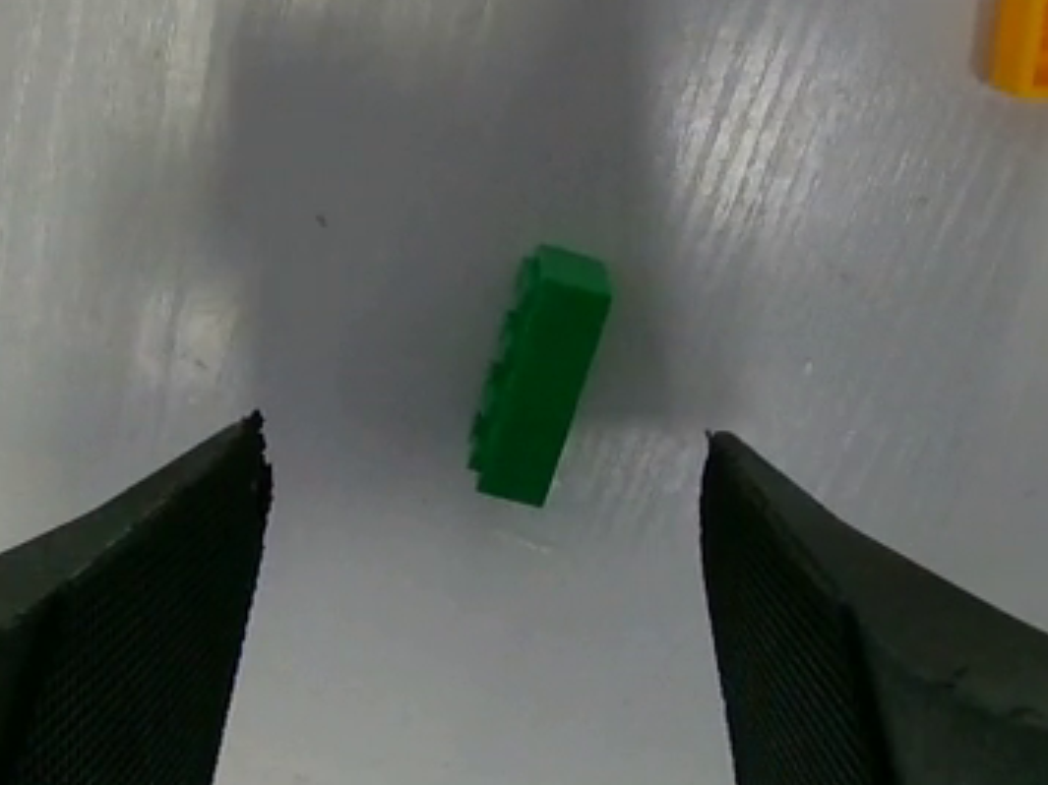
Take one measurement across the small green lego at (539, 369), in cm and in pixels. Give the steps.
Actual size ≈ 3.4 cm
Edge pixels: (502, 496), (575, 253)
Size in pixels = sqrt((575 - 502)^2 + (496 - 253)^2) = 254 px
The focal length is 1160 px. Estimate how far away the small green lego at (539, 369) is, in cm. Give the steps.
Depth = focal length * actual size / size in pixels = 1160 * 3.4 / 254 = 15.5 cm
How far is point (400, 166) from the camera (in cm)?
15.5
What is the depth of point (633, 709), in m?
0.187
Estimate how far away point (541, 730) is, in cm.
18.8
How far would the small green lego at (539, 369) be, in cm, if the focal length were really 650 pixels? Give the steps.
Depth = focal length * actual size / size in pixels = 650 * 3.4 / 254 = 8.7 cm
